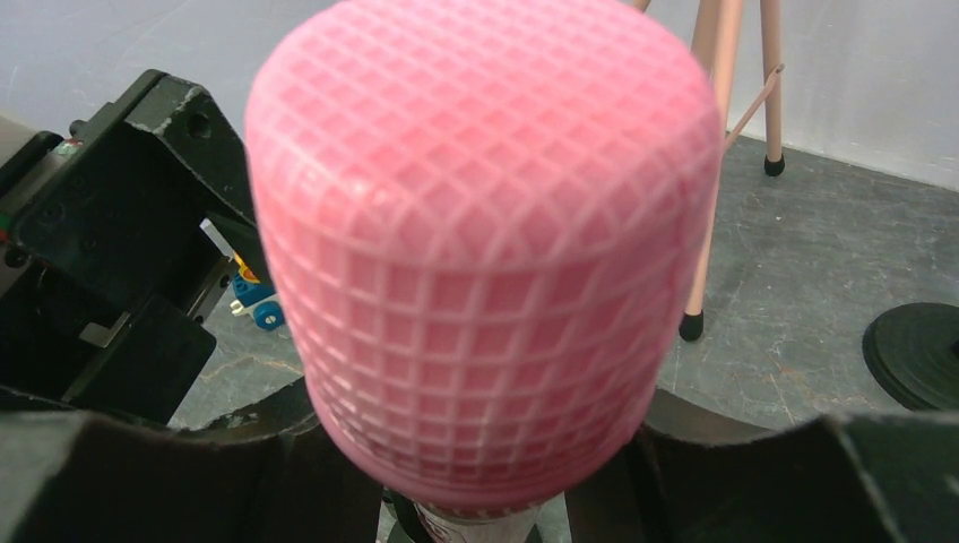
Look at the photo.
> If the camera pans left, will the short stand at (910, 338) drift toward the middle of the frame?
No
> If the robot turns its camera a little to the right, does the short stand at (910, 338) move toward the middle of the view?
Yes
